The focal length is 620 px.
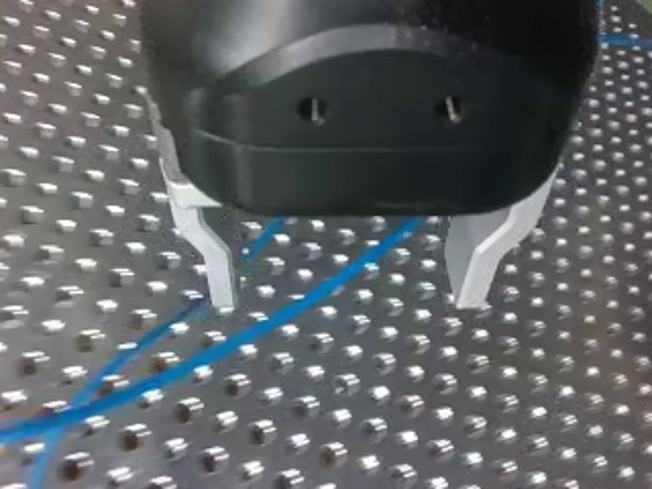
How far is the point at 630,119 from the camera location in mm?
415

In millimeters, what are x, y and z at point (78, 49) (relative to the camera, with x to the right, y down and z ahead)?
(-119, -94, 298)

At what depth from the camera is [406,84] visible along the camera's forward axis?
7.5 cm

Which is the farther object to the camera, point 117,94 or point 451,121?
point 117,94

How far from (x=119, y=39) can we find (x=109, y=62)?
1.8 cm

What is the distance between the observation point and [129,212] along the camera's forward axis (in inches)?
10.11

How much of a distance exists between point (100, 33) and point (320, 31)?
0.275 m

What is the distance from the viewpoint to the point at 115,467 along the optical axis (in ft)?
0.661

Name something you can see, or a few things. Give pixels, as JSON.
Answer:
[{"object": "blue cable", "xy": [198, 361]}]

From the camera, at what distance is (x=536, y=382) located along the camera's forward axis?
277mm

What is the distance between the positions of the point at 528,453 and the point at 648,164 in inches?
8.87

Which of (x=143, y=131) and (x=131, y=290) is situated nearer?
(x=131, y=290)

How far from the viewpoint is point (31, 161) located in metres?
0.256

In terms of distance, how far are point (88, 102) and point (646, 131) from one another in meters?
0.342

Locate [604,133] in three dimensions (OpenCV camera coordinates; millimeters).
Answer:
(173, -69, 397)

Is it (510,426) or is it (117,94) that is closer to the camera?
(510,426)

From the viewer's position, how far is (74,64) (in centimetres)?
29.3

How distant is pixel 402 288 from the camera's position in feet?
0.923
